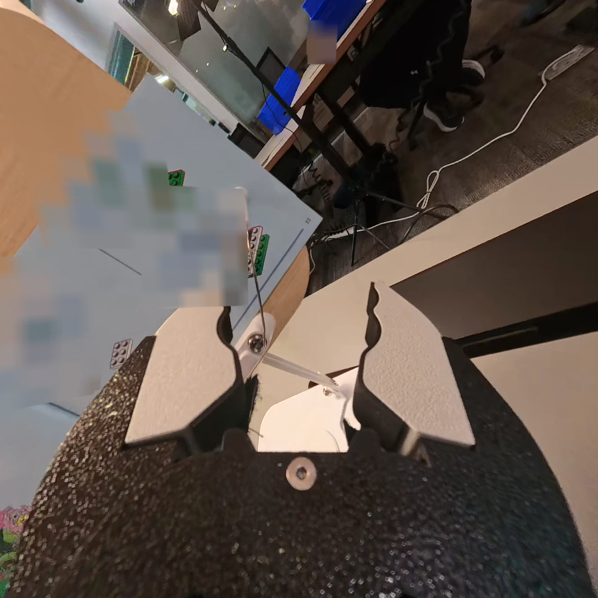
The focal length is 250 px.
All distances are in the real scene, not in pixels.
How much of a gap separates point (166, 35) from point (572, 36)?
11.341ft

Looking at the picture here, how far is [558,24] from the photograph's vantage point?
1337 mm

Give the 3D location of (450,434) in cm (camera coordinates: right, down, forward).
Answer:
(3.6, 3.3, 6.0)

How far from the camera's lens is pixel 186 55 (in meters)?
2.743

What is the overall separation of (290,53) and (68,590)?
3823 millimetres

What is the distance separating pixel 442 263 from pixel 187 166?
10.48 inches

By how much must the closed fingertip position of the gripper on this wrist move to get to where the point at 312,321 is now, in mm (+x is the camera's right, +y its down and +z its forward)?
(22, 46, 264)

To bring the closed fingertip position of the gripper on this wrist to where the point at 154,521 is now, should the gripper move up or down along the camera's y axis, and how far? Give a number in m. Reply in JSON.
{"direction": "down", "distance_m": 0.048}

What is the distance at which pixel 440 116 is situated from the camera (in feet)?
4.954

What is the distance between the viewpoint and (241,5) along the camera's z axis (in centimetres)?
248.6

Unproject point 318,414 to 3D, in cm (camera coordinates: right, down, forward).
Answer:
(2.3, 13.5, 29.3)

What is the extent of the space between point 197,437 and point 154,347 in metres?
0.036

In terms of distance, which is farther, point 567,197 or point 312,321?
point 312,321

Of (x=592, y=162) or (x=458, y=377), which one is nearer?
(x=458, y=377)

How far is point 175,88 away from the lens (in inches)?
122.50

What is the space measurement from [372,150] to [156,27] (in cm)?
294.0

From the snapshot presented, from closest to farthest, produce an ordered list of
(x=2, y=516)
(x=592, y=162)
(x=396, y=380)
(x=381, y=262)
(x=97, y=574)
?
(x=97, y=574), (x=396, y=380), (x=2, y=516), (x=592, y=162), (x=381, y=262)

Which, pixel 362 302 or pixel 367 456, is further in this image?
pixel 362 302

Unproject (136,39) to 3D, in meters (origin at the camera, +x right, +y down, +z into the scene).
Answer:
(-1.706, -2.725, 2.630)

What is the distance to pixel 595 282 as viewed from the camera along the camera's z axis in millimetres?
179

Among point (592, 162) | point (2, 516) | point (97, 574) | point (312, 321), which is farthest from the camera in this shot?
point (312, 321)

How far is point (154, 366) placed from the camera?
77 mm

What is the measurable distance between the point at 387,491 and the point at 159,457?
0.158 ft

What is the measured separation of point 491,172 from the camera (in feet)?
3.918

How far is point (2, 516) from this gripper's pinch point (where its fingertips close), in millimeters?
229

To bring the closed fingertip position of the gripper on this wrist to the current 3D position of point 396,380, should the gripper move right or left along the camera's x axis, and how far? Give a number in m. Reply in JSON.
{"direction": "right", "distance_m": 0.028}

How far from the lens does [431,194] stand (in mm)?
1421
